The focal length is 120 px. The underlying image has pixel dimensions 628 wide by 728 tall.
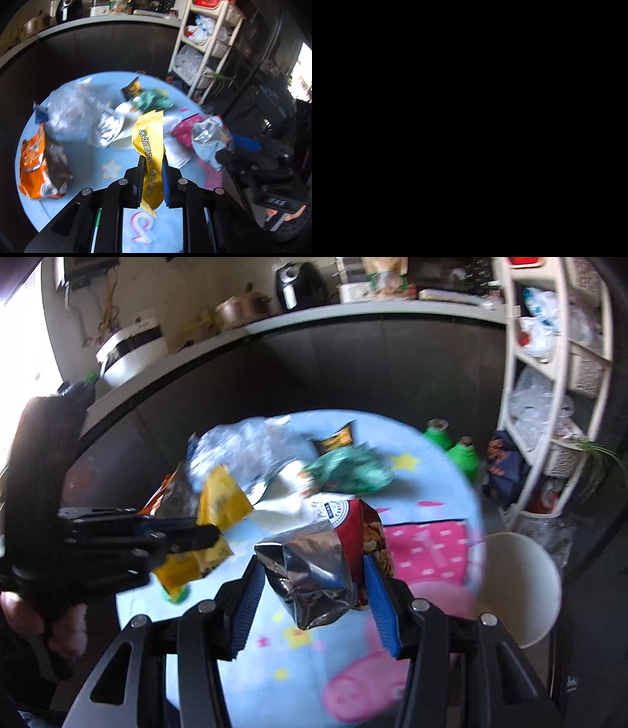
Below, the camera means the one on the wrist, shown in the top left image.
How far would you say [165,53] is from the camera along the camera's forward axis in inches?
39.52

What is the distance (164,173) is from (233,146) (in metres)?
0.09

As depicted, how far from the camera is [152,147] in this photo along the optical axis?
115 millimetres

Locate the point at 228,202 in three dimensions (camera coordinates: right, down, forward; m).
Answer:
(0.046, 0.044, 0.052)

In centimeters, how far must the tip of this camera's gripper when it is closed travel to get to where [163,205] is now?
11.5

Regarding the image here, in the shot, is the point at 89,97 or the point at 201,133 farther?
the point at 89,97

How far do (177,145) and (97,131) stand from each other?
0.16 m

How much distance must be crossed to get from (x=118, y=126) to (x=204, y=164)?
199mm

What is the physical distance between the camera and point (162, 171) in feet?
0.34

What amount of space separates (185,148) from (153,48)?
1036mm

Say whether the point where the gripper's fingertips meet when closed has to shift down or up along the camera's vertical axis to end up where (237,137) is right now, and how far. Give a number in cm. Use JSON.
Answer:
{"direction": "up", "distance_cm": 2.5}

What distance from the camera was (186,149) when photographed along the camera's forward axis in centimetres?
26.2

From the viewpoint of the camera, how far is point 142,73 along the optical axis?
0.86m

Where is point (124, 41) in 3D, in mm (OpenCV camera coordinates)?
(-233, -734, 760)

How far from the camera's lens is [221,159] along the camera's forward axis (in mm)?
121

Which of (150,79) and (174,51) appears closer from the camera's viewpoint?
(150,79)

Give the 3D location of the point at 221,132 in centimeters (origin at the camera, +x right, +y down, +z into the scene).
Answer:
(8.8, 0.2, 13.7)

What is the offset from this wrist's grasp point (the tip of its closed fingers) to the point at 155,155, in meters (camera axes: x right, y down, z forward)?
(0.003, -0.010, -0.016)

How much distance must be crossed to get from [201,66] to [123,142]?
0.71 m

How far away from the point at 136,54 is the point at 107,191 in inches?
43.96

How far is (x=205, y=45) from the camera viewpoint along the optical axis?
545 mm

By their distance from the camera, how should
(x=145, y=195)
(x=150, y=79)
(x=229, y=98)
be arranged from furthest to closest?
(x=229, y=98), (x=150, y=79), (x=145, y=195)

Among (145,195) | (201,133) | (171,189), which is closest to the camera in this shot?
(171,189)

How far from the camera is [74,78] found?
80.4cm

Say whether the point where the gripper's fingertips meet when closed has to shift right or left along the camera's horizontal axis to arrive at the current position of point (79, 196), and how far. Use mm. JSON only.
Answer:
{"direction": "left", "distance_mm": 49}

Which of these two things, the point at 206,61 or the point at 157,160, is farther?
the point at 206,61

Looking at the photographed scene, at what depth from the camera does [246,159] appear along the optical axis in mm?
95
